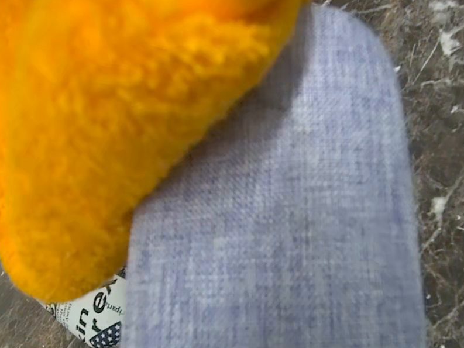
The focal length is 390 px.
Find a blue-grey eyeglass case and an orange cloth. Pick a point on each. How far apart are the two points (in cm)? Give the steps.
Blue-grey eyeglass case: pixel (274, 284), depth ≈ 7.2 cm
Orange cloth: pixel (110, 102), depth ≈ 6.2 cm
Offset across the image ≈ 3.9 cm
Depth offset = 7.2 - 6.2 = 1.0 cm
Distance = √(offset across the image² + depth offset²) = √(3.9² + 1.0²) = 4.0 cm
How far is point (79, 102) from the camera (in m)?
0.064
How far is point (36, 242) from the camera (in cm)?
9.4
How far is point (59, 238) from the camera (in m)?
0.090
